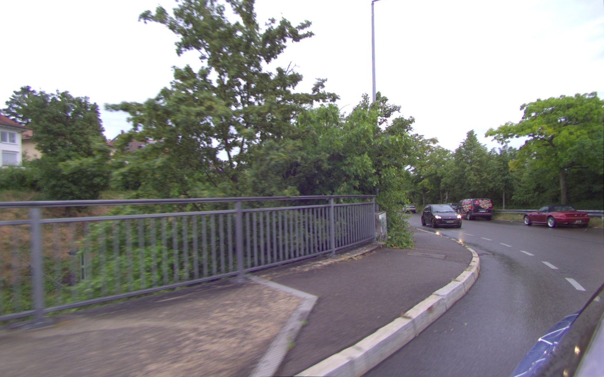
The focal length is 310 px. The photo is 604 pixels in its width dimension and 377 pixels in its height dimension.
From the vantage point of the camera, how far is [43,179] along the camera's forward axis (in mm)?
28943

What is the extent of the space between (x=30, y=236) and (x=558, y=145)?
134 ft

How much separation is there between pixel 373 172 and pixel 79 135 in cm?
3613

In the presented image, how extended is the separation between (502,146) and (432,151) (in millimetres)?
15840

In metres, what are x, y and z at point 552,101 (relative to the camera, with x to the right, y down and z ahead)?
(15.88, -4.99, 19.45)

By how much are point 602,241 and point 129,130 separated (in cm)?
1513

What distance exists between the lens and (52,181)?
2881 centimetres

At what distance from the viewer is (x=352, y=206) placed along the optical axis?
7779 mm

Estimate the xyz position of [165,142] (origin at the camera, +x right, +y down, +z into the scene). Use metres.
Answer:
(-2.61, -0.80, 6.16)

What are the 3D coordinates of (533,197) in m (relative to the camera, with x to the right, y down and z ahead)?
(22.36, 1.14, 29.62)

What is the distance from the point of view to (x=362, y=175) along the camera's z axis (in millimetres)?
9076

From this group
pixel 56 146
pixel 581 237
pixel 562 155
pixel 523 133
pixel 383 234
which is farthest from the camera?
pixel 56 146

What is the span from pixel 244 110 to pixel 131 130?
7.65 ft

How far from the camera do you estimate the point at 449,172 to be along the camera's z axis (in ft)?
135

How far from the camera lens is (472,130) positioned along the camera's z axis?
113 ft

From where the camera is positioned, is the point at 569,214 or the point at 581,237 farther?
the point at 569,214

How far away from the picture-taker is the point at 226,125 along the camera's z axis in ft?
20.9

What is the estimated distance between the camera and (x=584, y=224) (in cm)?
1718

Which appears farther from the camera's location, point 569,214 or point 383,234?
point 569,214

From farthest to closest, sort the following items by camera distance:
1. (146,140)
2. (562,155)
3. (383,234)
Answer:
(562,155) → (383,234) → (146,140)

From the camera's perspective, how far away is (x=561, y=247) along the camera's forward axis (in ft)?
31.9

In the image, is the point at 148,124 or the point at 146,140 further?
the point at 146,140

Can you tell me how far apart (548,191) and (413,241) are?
27.1 metres
